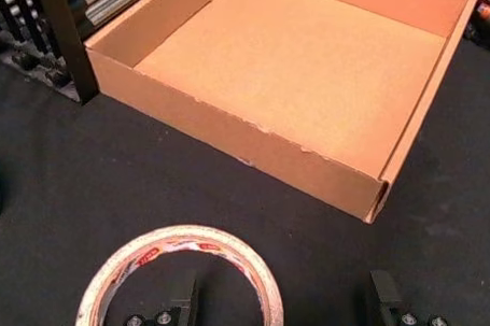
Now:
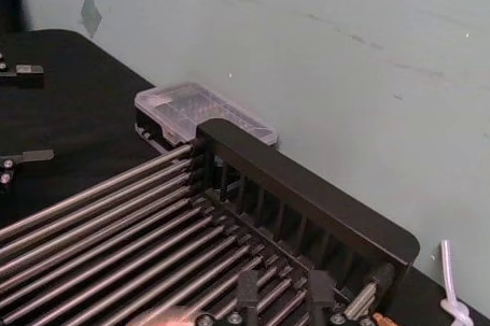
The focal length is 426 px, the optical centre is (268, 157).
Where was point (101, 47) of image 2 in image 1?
out of view
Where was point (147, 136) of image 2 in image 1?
out of view
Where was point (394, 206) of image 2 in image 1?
out of view
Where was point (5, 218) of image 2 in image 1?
out of view
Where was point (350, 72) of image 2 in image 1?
out of view
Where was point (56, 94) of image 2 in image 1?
out of view
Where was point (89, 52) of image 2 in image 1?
out of view
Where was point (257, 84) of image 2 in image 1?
out of view
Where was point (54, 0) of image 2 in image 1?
out of view
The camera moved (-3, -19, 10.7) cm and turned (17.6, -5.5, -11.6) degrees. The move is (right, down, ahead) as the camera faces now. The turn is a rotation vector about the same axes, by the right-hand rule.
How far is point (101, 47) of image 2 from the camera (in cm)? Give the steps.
Same point in image 1: out of view, so can't triangulate
Estimated depth ≈ 73.8 cm
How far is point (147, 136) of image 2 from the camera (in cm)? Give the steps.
Same point in image 1: out of view, so can't triangulate
Estimated depth ≈ 50.5 cm
